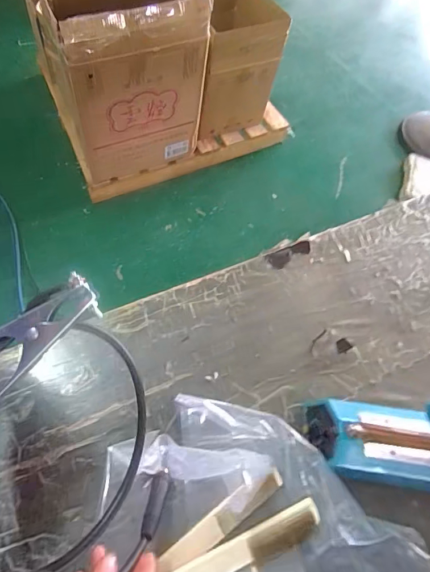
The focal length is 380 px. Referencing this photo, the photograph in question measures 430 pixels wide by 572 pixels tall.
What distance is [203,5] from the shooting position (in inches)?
37.55

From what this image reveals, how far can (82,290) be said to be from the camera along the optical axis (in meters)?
0.325

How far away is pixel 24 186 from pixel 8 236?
0.262 metres

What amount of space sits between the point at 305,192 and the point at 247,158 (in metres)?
0.313

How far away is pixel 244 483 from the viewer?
21.47 inches

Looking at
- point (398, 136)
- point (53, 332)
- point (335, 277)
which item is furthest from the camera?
point (398, 136)

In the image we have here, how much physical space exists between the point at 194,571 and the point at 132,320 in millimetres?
283

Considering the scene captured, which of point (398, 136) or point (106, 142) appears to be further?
point (398, 136)

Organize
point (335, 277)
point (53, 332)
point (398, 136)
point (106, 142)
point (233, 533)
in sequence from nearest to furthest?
1. point (53, 332)
2. point (233, 533)
3. point (335, 277)
4. point (106, 142)
5. point (398, 136)

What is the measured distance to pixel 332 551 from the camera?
21.11 inches

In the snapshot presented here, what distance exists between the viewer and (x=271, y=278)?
2.213 ft

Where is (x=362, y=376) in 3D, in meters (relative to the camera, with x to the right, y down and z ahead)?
(0.206, 0.113, 0.637)

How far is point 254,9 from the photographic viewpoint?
57.27 inches

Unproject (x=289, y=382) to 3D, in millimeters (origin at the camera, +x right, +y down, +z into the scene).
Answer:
(99, 121, 613)

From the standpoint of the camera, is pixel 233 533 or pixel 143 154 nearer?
pixel 233 533

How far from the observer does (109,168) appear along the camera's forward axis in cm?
137.6

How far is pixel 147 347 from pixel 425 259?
0.512 meters

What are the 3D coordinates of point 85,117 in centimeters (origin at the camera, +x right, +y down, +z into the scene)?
(-42.7, -55.5, 111.6)

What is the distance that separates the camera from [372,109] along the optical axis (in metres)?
2.006

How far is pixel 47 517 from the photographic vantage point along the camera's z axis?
1.671ft

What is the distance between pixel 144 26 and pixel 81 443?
992 millimetres

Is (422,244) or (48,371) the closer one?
(48,371)

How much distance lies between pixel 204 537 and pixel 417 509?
0.262m
